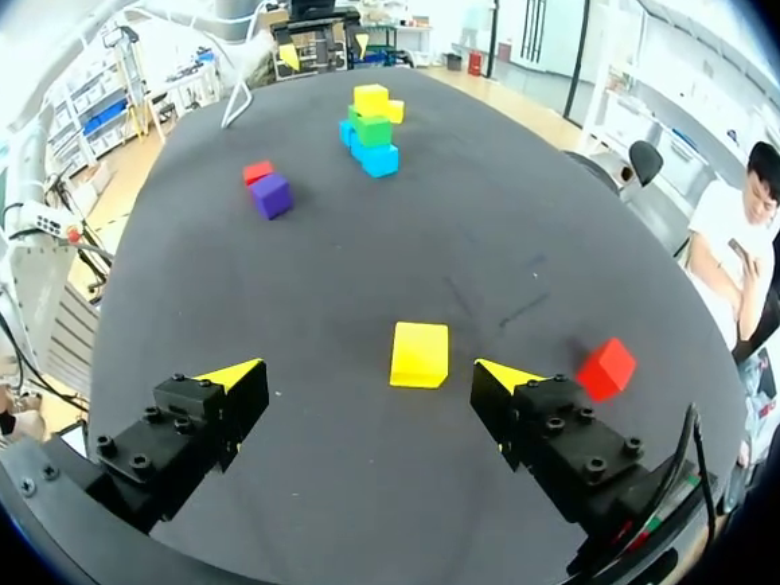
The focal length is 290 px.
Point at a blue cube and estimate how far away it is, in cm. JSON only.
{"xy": [378, 160], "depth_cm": 29.2}
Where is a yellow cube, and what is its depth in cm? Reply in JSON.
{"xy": [420, 347], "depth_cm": 14.9}
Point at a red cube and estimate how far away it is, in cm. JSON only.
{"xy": [605, 374], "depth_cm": 13.0}
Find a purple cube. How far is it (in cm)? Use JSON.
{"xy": [270, 192], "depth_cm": 24.7}
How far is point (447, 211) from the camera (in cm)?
27.1
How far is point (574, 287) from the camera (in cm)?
20.9
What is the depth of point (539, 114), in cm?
262.5
